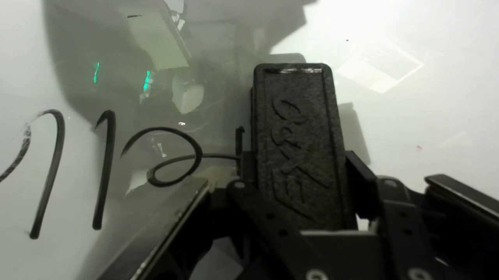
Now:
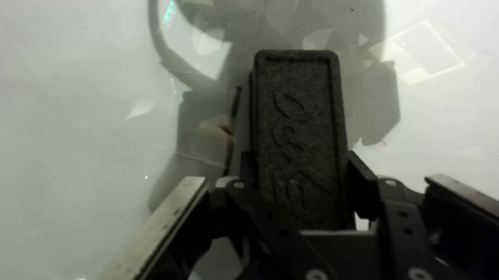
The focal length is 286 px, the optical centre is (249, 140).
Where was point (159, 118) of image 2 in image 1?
hidden
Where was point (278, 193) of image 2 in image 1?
moved
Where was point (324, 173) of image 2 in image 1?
moved
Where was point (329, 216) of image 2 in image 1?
moved
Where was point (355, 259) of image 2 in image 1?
on the gripper
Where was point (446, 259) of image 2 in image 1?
on the gripper
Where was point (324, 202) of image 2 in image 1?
moved
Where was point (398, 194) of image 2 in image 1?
on the gripper
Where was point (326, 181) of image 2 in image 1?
moved
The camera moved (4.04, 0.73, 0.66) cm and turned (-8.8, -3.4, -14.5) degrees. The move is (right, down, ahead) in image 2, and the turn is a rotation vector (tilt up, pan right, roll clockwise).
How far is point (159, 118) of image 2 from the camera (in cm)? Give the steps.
Match in image 1: hidden, so can't triangulate
Estimated depth ≈ 18.9 cm
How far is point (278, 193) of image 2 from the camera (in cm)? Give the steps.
Match in image 1: it moved, so can't triangulate
Estimated depth ≈ 14.1 cm
